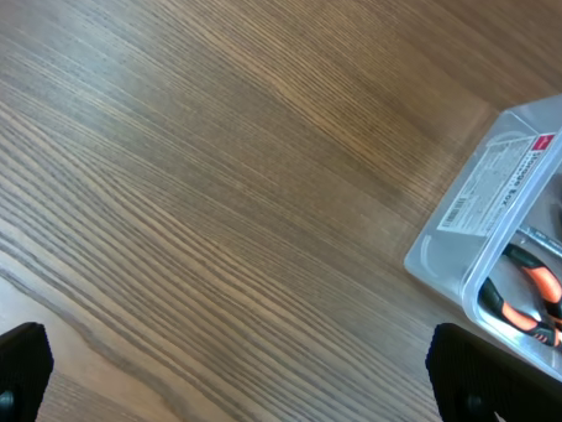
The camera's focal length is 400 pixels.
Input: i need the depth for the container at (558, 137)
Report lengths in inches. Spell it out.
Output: Nine inches
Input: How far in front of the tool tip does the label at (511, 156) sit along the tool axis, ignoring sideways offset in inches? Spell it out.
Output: Seven inches
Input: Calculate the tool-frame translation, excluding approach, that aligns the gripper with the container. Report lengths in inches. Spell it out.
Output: Seven inches right; zero inches up
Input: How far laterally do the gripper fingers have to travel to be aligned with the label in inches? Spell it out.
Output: Seven inches right
